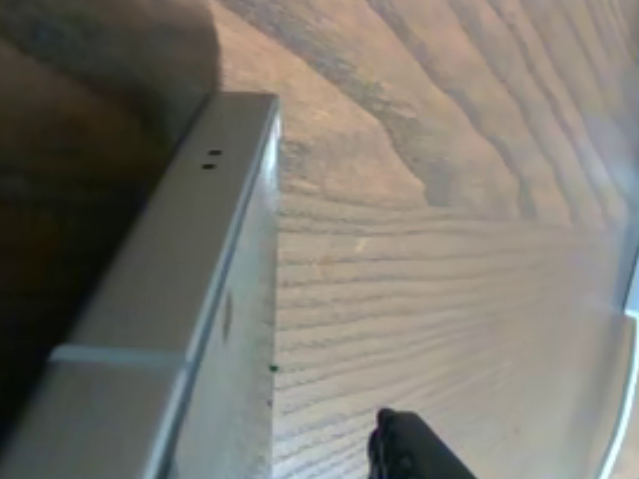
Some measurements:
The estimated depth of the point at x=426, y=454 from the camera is 8.4 centimeters.
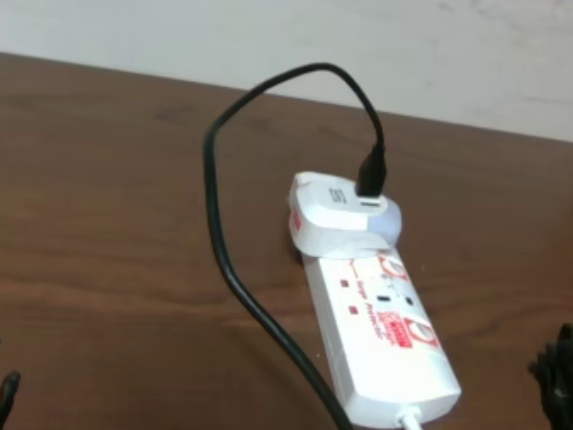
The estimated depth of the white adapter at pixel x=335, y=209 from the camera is 35.4 centimeters.
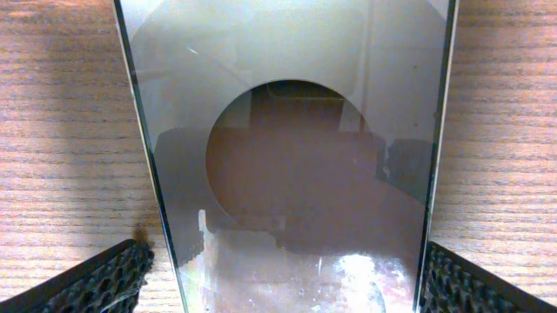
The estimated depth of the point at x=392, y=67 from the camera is 7.0 centimeters.
